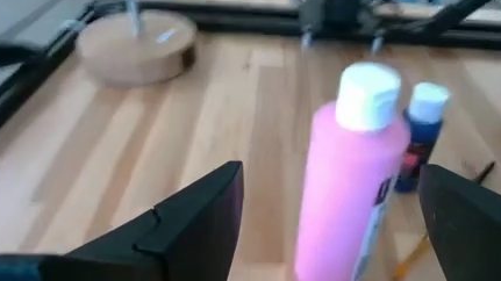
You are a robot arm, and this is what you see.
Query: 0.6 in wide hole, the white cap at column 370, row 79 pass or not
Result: no
